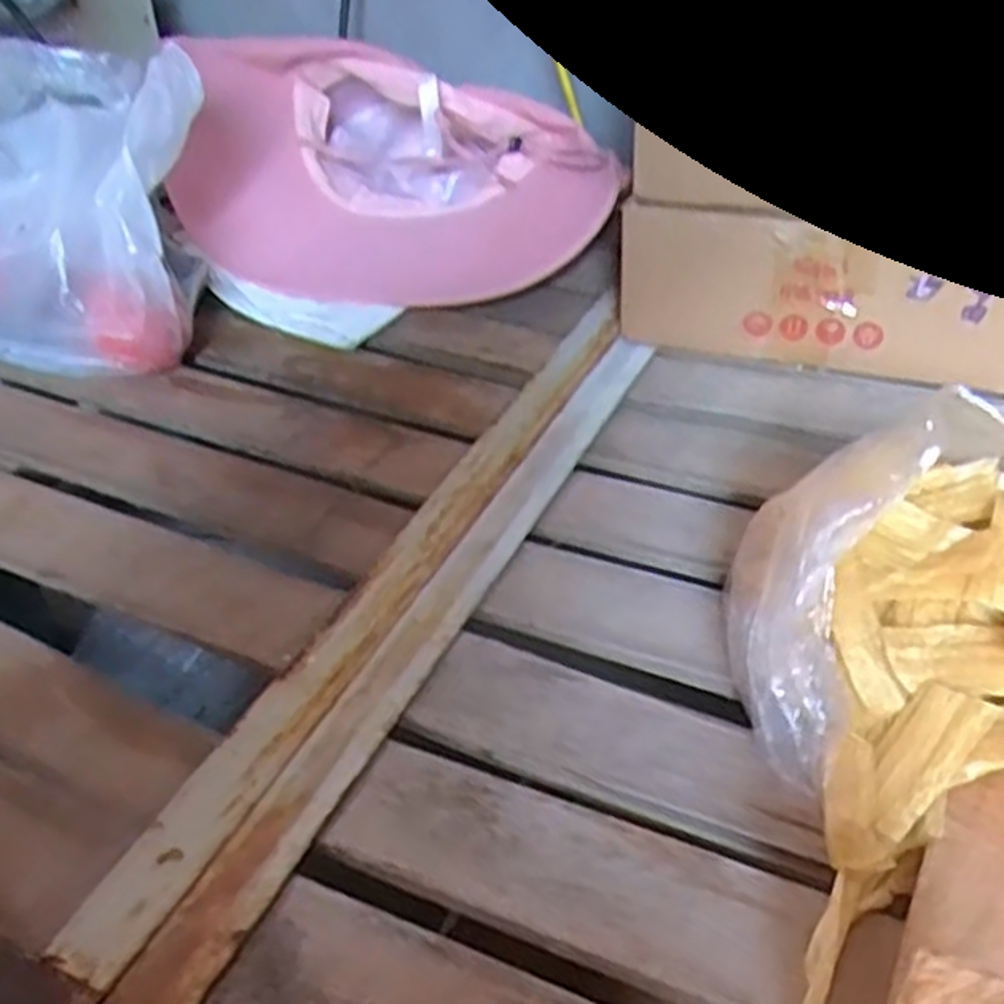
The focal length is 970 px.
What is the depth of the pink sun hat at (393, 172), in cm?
87.2
